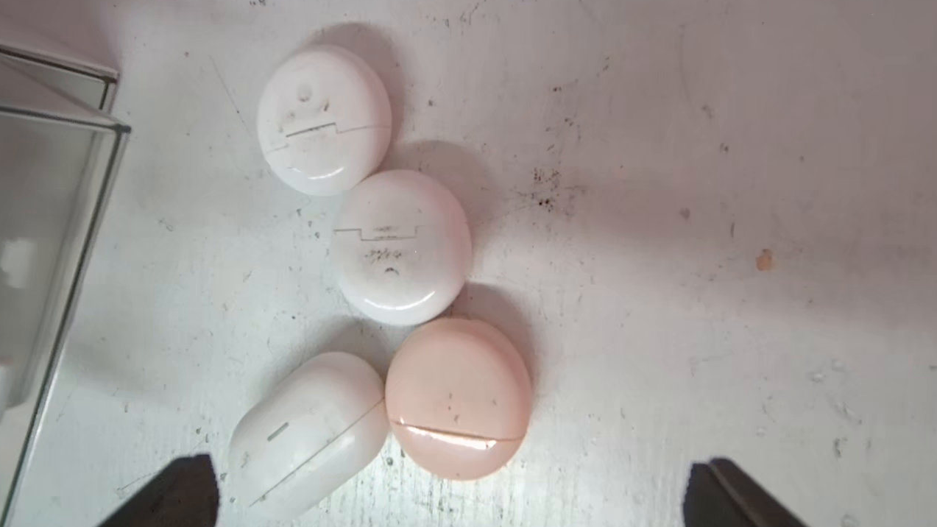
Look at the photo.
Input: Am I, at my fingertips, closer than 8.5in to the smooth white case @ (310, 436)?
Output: Yes
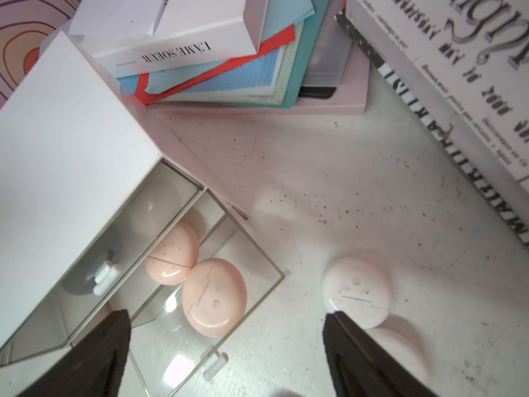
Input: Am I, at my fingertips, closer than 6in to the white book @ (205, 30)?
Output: No
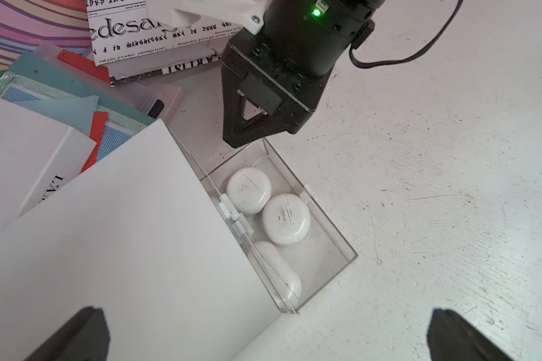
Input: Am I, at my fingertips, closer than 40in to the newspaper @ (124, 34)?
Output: Yes
